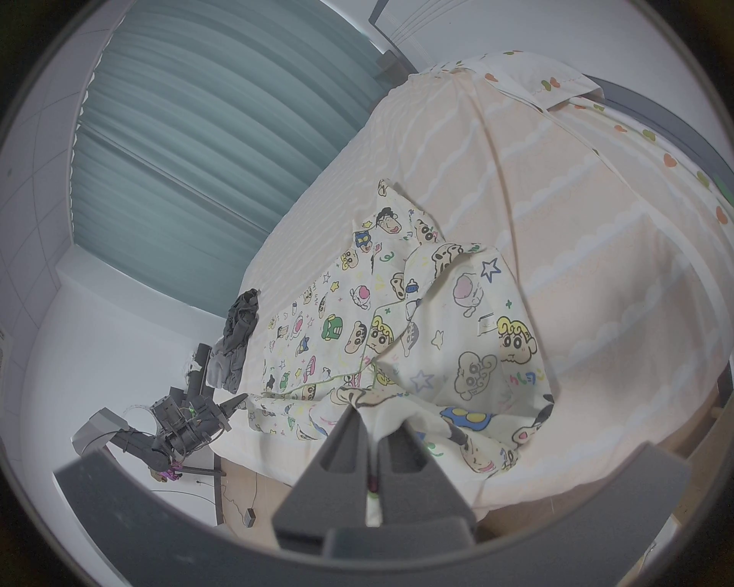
* **lens-to-pixel (x=204, y=285) distance:** 195.3 centimeters.
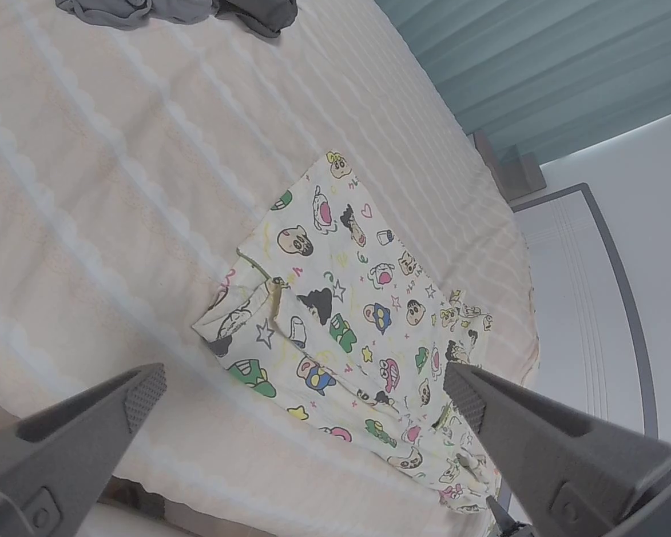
* **lens-to-pixel (x=445, y=310) distance:** 55.8 centimeters.
